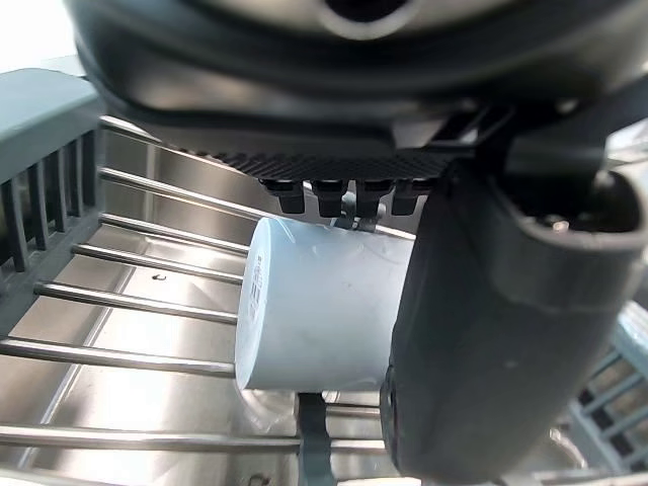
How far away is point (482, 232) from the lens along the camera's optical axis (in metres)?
0.048

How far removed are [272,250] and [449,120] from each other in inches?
2.75

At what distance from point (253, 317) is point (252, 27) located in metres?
0.091

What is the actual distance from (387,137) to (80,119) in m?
0.181

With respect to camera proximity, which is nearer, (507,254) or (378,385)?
(507,254)

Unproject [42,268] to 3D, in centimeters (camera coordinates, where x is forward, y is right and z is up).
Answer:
(14.2, -14.1, -0.4)

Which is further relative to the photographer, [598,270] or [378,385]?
[378,385]

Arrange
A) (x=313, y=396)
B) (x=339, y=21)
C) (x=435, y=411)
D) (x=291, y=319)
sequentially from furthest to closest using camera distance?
(x=313, y=396), (x=291, y=319), (x=435, y=411), (x=339, y=21)

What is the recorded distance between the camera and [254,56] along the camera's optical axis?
0.128 ft

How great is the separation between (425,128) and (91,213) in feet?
0.681

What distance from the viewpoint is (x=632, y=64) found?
0.038 meters

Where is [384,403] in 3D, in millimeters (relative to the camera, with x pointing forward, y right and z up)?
(82, 13, -39)

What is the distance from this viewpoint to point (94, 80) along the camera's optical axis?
0.150ft

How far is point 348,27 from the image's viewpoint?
0.036m

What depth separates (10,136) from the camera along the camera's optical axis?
10.8cm

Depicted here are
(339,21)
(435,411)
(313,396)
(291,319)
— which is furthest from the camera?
(313,396)

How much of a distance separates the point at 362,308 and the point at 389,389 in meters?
0.033

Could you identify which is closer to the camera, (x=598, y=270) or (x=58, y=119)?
(x=598, y=270)

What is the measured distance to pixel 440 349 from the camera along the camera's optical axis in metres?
0.057

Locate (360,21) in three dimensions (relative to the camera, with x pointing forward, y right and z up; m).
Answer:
(0.036, 0.003, 0.028)

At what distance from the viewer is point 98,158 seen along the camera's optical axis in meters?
0.173

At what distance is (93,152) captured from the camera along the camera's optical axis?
16.8 centimetres

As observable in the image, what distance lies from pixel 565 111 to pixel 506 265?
0.024m
